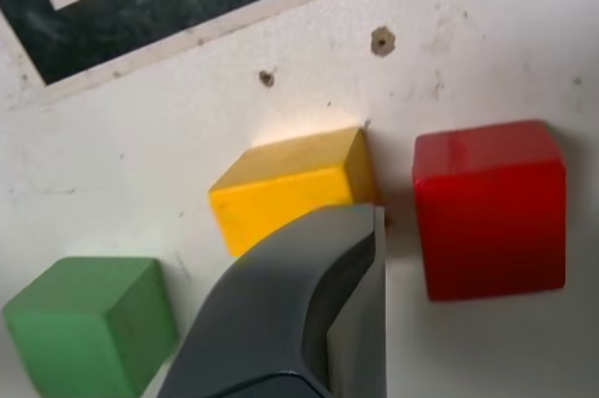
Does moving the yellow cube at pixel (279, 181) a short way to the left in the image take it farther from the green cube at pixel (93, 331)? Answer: no
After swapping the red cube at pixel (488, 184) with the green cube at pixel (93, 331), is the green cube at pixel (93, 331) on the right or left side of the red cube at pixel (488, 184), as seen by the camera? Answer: right
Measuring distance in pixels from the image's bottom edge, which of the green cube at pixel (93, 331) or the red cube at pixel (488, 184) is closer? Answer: the green cube
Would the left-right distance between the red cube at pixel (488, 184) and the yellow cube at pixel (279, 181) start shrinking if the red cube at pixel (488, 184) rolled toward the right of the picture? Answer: no
